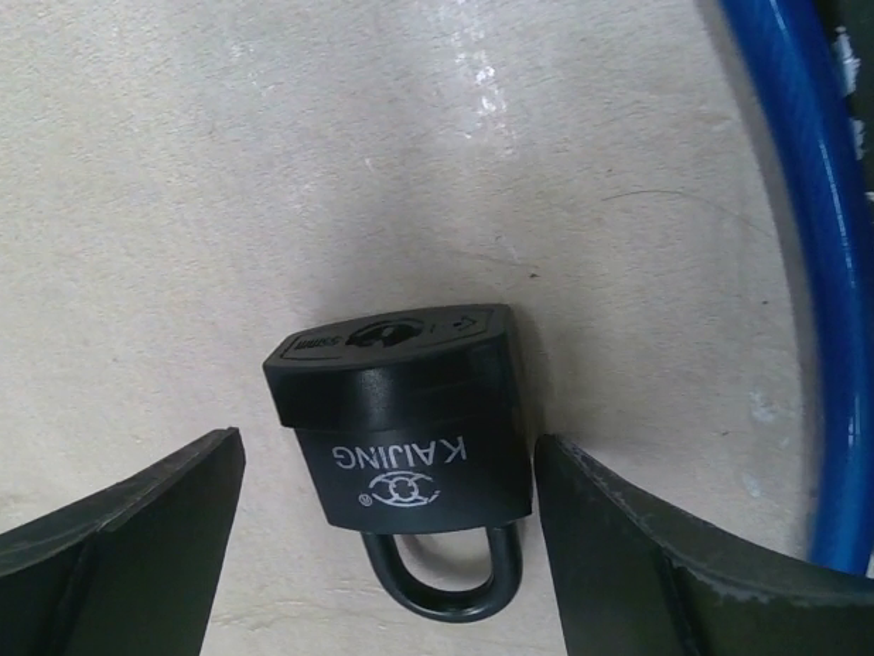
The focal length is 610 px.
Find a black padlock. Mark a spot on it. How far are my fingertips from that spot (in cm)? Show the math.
Where the fingertips would meet: pixel (386, 444), depth ≈ 14.8 cm
Black padlock: pixel (395, 382), depth ≈ 12.8 cm
Ahead = object depth − fingertip depth = 12.8 − 14.8 = -2.0 cm
Right of the fingertips ≈ 0.3 cm
Down from the fingertips ≈ -1.6 cm
Straight-line distance = √(ahead² + right² + down²) = √((-2.0)² + 0.3² + (-1.6)²) = 2.6 cm
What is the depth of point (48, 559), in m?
0.072
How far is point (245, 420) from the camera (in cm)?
17.6
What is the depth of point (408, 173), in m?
0.139
